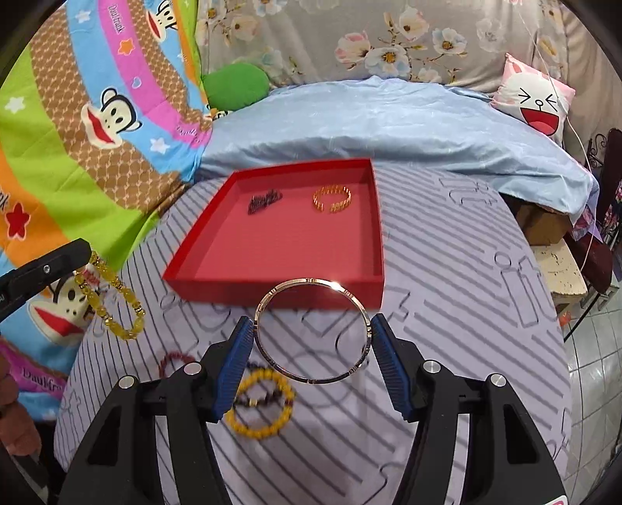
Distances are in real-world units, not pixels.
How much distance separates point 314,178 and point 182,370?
1.166 ft

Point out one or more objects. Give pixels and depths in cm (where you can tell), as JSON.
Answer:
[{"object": "gold cuff bracelet", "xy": [332, 198]}, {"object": "thin gold bangle", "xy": [311, 330]}, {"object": "striped bed sheet", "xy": [447, 303], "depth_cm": 21.1}, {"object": "dark bead bracelet", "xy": [264, 202]}, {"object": "yellow bead bracelet", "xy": [111, 299]}]

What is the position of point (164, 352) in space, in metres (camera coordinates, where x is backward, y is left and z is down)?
(-0.227, 0.171, 0.105)

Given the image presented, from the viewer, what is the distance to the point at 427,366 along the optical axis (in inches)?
2.85

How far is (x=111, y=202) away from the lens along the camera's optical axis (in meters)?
0.39

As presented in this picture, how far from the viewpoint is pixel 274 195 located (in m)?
0.38

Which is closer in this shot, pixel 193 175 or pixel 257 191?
pixel 257 191

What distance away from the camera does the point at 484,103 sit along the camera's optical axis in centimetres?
67.2

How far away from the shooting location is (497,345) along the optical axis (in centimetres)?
16.8

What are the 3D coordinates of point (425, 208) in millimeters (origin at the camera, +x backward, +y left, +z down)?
(-310, -160, -75)

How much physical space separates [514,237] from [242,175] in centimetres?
44.1

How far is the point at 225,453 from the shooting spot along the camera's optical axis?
150mm

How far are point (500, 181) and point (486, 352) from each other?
439 millimetres

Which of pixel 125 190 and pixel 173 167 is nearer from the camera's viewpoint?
pixel 125 190

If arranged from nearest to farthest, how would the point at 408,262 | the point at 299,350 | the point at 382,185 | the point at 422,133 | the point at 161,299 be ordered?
the point at 299,350, the point at 408,262, the point at 161,299, the point at 382,185, the point at 422,133

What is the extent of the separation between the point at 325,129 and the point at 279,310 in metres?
0.44

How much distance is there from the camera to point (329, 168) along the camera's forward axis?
36.0 cm

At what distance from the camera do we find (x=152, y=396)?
2.39 inches
